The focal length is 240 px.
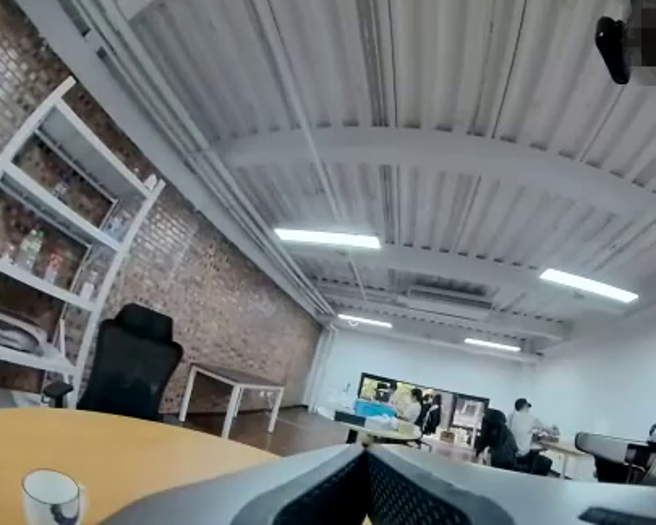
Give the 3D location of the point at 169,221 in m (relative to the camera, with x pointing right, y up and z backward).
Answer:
(-1.570, 0.454, -2.335)

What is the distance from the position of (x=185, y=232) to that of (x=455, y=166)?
257.5 cm

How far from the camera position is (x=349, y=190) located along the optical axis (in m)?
2.619

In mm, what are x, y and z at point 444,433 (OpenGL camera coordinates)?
(2584, -3824, -4264)

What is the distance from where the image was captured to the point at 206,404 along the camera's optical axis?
2.729m

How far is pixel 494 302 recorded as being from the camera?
3595mm

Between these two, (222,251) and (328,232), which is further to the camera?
(222,251)

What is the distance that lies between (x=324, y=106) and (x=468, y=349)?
4.642 metres

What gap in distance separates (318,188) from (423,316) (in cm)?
328.8

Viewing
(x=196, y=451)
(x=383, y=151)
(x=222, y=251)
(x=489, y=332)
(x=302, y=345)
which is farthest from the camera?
(x=302, y=345)

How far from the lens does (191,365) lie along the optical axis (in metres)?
2.569

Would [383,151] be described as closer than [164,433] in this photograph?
No

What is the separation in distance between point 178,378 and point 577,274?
13.725 feet

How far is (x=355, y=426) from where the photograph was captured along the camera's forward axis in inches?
58.47

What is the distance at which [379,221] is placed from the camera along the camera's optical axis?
288.5 cm

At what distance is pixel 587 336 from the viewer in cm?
253.6

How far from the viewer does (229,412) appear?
2.195 meters

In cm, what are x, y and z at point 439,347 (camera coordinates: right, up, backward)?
(230.7, -172.2, -452.0)

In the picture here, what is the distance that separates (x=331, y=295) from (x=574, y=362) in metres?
4.678

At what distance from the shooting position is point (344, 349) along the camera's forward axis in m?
5.090

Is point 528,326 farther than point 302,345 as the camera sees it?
No

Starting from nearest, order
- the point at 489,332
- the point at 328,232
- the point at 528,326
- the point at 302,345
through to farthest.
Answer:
the point at 328,232, the point at 528,326, the point at 489,332, the point at 302,345

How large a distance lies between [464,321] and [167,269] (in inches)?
186.46
